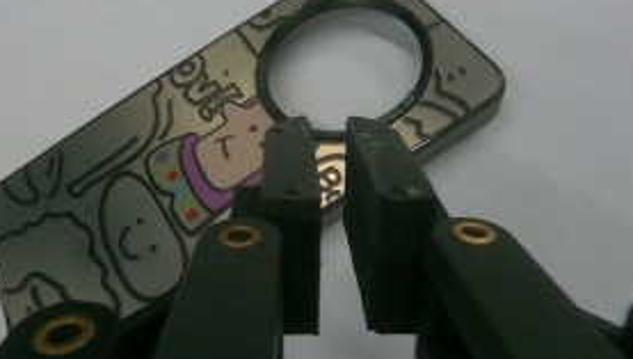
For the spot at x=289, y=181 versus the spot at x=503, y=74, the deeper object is the spot at x=503, y=74.
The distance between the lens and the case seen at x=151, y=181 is 154 mm.
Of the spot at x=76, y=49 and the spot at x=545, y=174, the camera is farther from the spot at x=76, y=49.
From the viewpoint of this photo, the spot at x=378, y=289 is 83 mm away.
